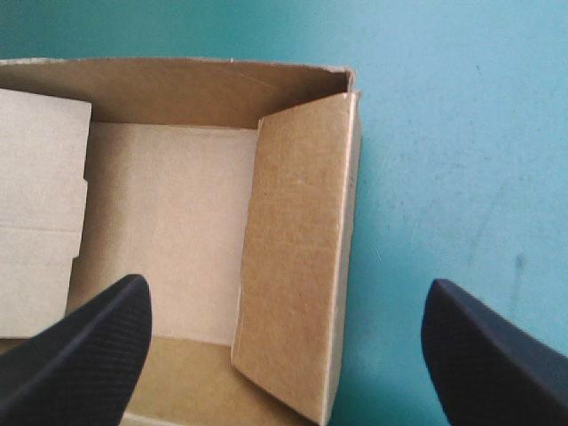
Prompt: Does the direction the gripper faces take it within 30 mm of the box near (x=222, y=166)? Answer yes or no.
Response: No.

Prompt: How far forward must the end effector still travel before its fingertips draw level with the box near (x=222, y=166)? [millimeters]
Response: 238 mm.

